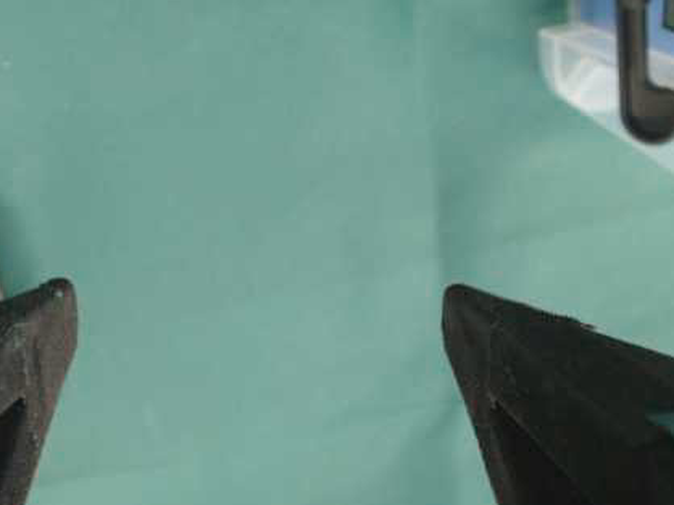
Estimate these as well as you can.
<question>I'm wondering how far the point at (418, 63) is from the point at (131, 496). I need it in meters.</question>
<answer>That's roughly 0.229 meters.</answer>
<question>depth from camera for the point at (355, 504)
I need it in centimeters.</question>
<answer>Its depth is about 49.0 centimeters.</answer>
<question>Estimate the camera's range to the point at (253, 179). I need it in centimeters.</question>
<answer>41.7 centimeters, roughly.</answer>
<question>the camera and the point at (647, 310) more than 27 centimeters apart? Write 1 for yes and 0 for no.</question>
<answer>1</answer>
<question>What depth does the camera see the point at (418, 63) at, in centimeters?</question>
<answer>About 41.5 centimeters from the camera.</answer>
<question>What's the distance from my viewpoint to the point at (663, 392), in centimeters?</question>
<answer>Estimated at 11.2 centimeters.</answer>
